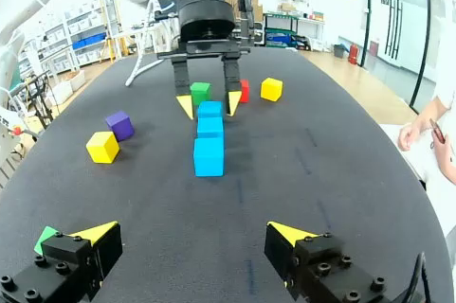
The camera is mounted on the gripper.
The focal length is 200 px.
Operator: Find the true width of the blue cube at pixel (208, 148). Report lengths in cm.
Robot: about 2.9 cm
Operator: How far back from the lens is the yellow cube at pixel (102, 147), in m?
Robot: about 0.226 m
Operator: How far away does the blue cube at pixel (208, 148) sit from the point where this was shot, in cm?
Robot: about 20.6 cm
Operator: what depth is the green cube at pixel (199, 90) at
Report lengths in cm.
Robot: about 31.5 cm
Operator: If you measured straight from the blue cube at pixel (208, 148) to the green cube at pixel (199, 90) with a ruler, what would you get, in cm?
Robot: about 14.7 cm
